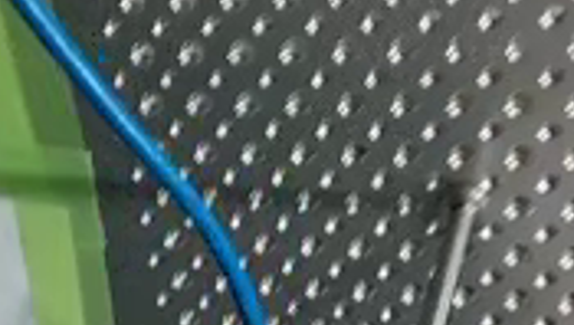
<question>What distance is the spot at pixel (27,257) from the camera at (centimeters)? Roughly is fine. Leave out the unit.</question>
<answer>44</answer>
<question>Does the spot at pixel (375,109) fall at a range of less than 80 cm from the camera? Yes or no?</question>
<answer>yes</answer>
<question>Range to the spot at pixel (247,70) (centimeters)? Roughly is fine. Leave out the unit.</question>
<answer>37</answer>
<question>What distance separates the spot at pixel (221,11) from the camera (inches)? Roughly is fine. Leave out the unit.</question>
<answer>14</answer>
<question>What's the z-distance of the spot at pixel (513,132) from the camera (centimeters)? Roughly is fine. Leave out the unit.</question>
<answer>35</answer>
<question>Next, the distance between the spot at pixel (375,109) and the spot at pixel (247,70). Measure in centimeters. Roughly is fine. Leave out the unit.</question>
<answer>5</answer>
